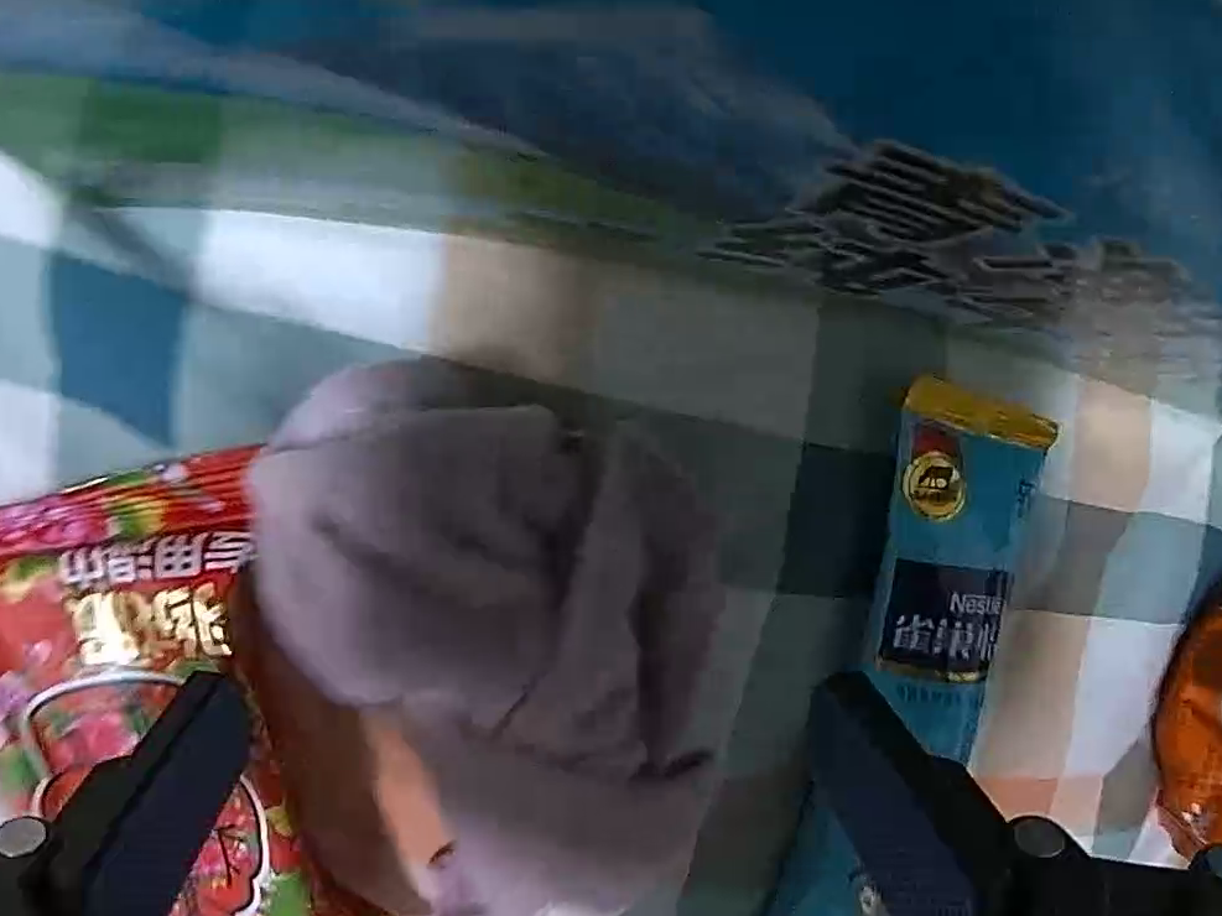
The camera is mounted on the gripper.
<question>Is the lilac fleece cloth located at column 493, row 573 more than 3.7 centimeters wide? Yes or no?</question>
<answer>Yes.</answer>
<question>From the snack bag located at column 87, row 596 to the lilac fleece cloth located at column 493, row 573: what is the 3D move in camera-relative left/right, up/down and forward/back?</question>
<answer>Right: 7.0 centimeters / up: 0.6 centimeters / back: 0.0 centimeters.</answer>
